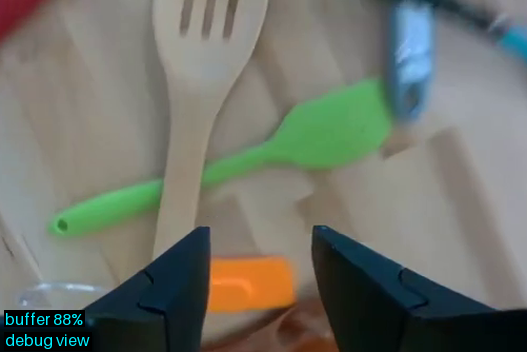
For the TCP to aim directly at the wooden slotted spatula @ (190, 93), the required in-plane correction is 4 cm to the left and 4 cm up.
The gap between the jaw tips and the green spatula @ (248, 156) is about 9 cm.
